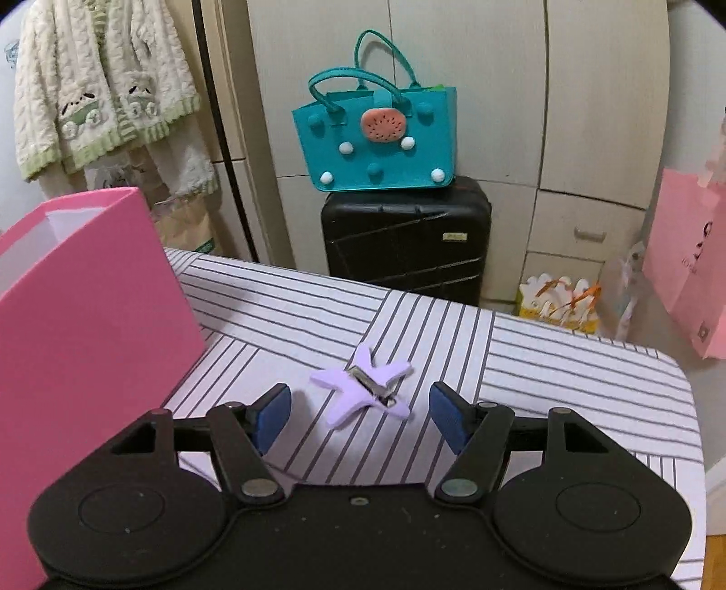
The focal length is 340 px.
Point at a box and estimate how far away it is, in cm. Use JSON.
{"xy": [91, 309], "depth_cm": 11.7}
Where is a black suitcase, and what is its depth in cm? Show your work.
Pixel: (409, 240)
Opposite edges: (321, 215), (488, 244)
Size in pixels = √((488 - 321)² + (244 - 215)²) = 169 px
Real size ≈ 34.9 cm
Depth = focal length × real size / size in pixels = 340 × 34.9 / 169 = 70.2 cm
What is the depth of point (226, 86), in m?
0.812
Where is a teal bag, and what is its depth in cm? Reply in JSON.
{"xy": [376, 141], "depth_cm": 56.9}
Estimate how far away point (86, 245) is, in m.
0.108
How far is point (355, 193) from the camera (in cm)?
68.1
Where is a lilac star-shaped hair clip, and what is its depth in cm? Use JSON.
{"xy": [363, 386], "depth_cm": 16.3}
